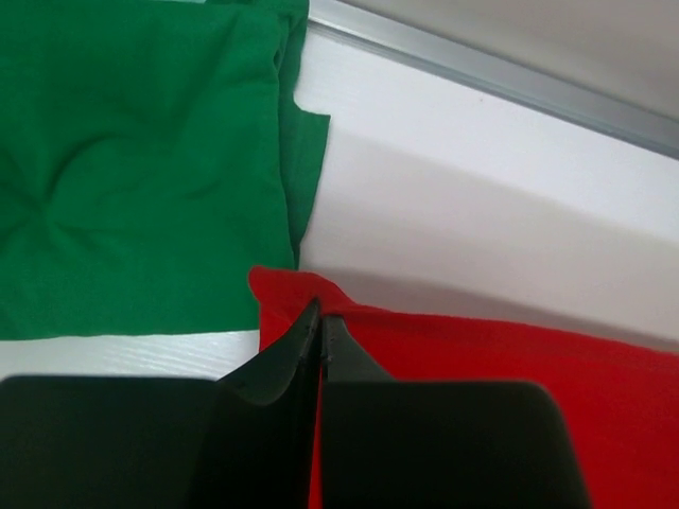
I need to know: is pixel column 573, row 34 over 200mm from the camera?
yes
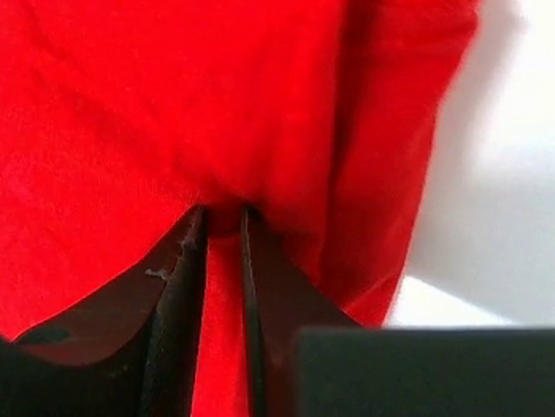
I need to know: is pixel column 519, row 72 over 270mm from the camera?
no
